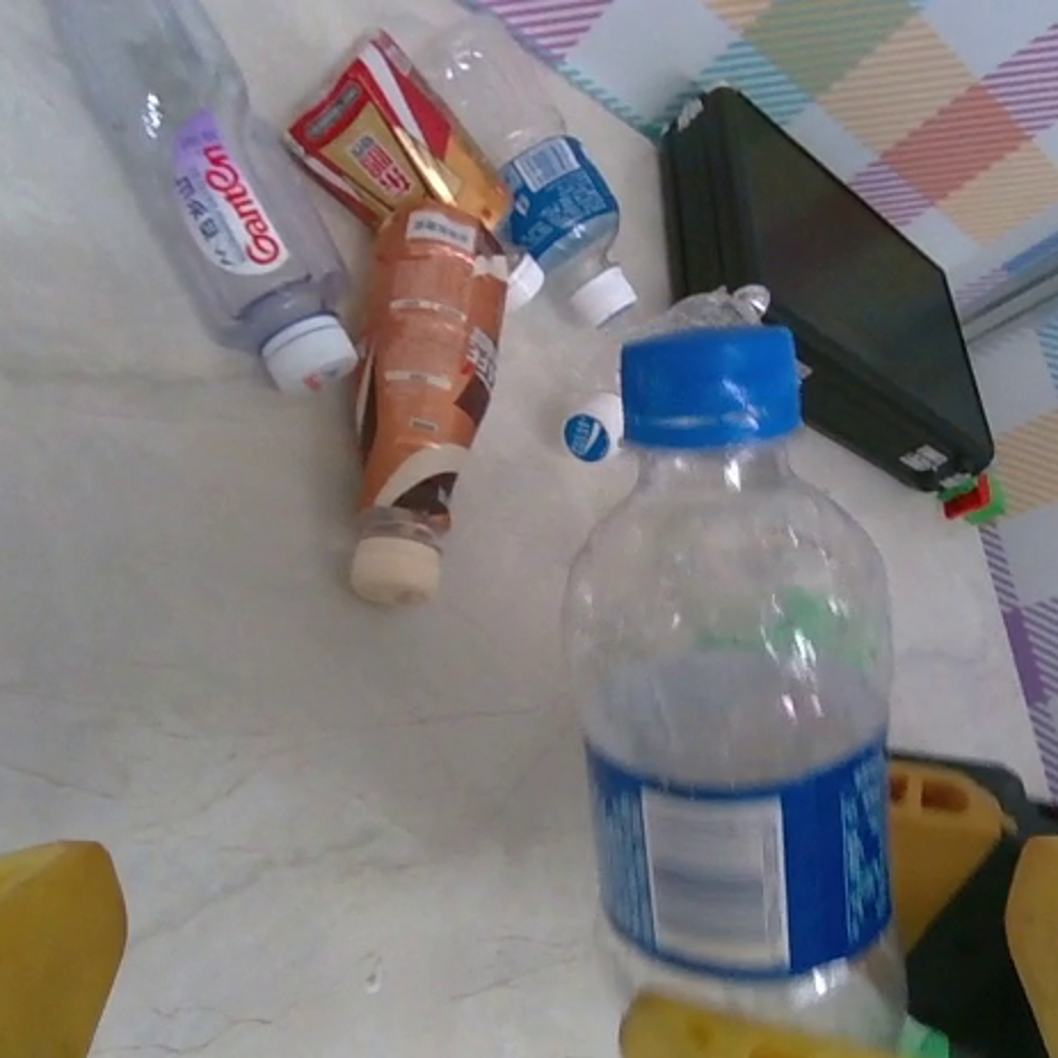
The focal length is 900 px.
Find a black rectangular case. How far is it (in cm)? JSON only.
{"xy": [821, 286], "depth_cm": 58.2}
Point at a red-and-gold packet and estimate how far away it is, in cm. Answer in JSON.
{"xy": [375, 138], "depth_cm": 37.8}
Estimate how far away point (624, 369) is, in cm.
15.7
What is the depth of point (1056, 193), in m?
0.78
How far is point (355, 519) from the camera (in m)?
0.36
